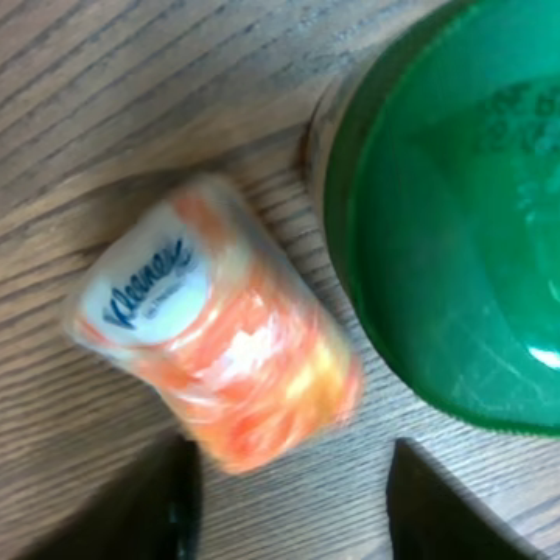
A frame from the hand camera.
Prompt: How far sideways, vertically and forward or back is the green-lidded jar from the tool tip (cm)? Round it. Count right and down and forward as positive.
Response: (+3, -6, -1)

